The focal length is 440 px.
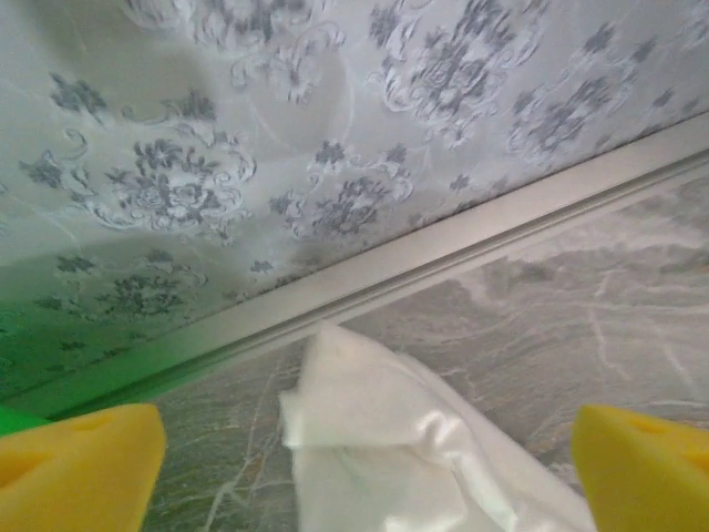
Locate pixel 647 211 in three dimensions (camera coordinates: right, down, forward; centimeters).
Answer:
(14.9, -2.9, 22.3)

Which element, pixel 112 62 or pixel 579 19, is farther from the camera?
pixel 579 19

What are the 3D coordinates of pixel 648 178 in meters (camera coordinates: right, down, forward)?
(0.154, -0.047, 0.229)

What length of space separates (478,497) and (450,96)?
0.164 meters

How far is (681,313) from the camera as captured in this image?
0.202 metres

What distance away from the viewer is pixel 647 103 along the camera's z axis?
0.224 meters

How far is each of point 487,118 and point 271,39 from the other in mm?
105

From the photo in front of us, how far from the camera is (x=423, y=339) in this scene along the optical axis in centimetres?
22.0

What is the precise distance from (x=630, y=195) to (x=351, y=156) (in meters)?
0.154

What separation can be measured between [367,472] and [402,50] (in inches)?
6.76

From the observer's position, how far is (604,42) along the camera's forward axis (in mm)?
172

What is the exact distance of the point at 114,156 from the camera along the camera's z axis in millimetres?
140

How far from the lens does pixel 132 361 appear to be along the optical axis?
0.846 ft

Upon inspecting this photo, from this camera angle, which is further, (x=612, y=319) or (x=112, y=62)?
(x=612, y=319)

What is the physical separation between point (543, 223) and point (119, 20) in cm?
20.5

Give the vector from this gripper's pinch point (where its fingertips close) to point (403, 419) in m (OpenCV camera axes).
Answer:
(0.018, 0.033, 0.100)

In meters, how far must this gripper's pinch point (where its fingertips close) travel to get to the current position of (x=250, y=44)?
0.108

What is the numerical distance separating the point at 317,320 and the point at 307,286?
0.024m

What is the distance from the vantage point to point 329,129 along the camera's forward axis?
163 millimetres

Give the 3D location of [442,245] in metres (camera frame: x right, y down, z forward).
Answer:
(0.046, -0.012, 0.240)

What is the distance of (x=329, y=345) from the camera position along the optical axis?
0.718 ft

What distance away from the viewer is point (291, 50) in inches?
5.06

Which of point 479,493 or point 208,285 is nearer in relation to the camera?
point 479,493

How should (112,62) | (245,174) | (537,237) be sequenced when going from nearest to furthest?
(112,62) → (245,174) → (537,237)

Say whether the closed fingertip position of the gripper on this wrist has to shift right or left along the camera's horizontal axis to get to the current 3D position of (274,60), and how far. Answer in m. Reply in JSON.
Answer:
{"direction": "left", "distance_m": 0.027}

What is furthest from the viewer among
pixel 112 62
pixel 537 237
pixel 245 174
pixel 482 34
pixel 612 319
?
pixel 537 237

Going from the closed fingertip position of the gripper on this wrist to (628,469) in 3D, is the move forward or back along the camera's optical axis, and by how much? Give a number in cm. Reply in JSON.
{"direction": "back", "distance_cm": 1.8}
